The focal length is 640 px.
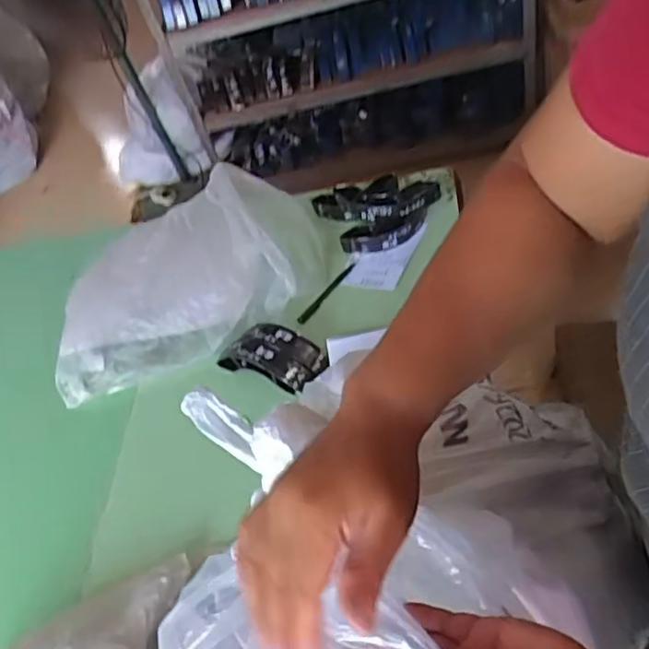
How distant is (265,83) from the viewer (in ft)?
6.58

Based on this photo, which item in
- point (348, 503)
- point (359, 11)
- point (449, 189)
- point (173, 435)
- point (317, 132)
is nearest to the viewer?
point (348, 503)

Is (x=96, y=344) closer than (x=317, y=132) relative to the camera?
Yes

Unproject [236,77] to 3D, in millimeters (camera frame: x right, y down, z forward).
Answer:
(-275, -771, 1994)

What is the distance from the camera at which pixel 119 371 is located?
1.00 metres

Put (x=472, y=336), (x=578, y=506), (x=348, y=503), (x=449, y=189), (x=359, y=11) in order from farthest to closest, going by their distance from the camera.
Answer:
1. (x=359, y=11)
2. (x=449, y=189)
3. (x=578, y=506)
4. (x=472, y=336)
5. (x=348, y=503)

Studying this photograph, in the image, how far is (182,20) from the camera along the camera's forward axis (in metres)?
1.77

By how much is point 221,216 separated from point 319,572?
2.604 ft

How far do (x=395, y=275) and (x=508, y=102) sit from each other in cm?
135.6

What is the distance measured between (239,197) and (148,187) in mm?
1690

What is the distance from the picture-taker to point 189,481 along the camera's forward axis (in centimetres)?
94.7

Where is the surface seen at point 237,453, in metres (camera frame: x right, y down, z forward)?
(-0.071, 0.104, 0.518)

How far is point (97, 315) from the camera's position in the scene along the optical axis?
3.272 feet

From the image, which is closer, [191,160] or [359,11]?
[359,11]

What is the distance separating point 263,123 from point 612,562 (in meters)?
1.99

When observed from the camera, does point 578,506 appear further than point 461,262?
Yes

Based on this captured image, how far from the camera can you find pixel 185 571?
765 millimetres

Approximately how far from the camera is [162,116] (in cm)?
224.5

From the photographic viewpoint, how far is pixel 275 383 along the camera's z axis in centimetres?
91.0

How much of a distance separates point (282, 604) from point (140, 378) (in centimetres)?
71.9

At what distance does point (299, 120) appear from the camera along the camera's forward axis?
92.19 inches

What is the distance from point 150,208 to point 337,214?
1.63 m

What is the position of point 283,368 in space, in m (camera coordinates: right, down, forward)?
(-0.059, 0.063, 0.911)
